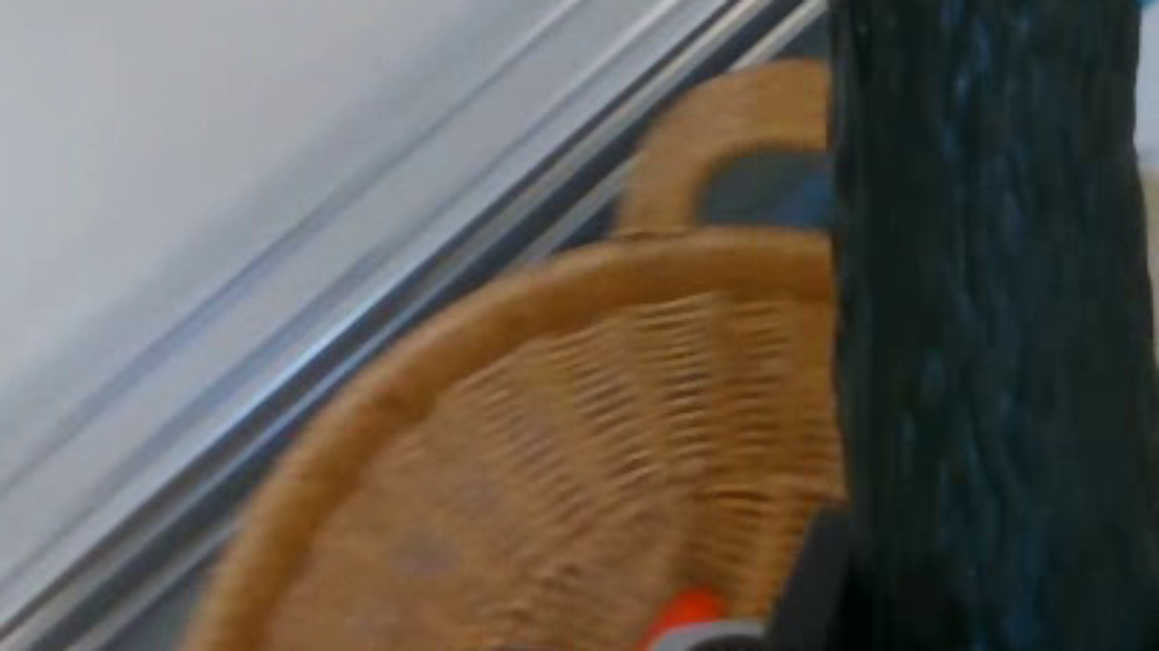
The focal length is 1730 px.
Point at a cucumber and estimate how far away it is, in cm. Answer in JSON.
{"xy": [999, 388], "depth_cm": 14.3}
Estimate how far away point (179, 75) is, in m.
0.556
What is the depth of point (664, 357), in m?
0.485
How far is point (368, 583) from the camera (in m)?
0.473
